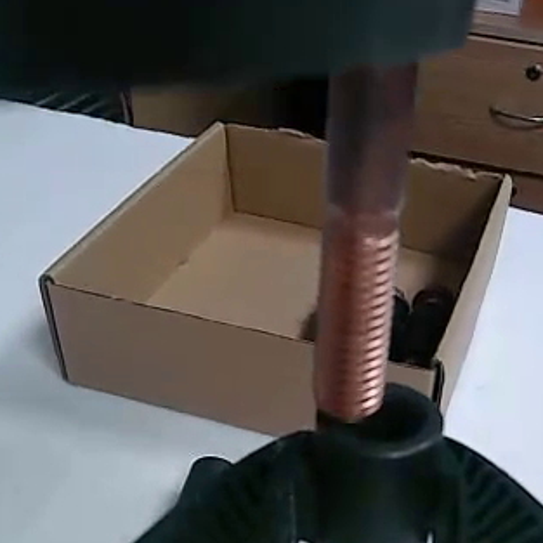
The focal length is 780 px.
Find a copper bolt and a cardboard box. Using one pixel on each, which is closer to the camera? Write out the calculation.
Copper bolt: pixel (370, 124), depth ≈ 9.6 cm
Cardboard box: pixel (219, 292), depth ≈ 35.5 cm
Comparison: 9.6 < 35.5
Answer: copper bolt
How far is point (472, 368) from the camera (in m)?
0.326
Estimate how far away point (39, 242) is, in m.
0.380
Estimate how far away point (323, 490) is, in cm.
12.4
